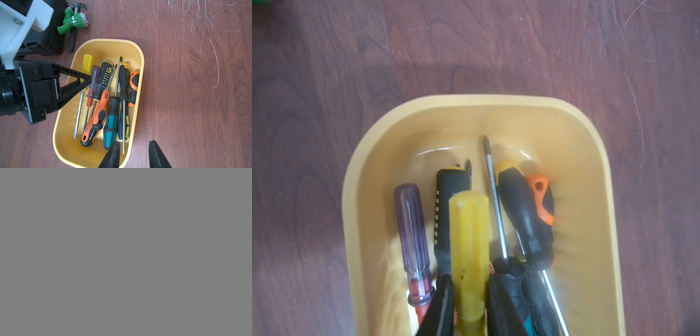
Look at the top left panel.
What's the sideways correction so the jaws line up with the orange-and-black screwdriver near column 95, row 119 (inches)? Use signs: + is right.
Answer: -3.4
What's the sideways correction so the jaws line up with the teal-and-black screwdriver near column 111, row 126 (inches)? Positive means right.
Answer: -2.1
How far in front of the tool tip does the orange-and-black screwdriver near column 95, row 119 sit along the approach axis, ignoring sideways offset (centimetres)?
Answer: 10.4
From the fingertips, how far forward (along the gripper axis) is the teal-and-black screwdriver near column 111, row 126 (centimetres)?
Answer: 10.2
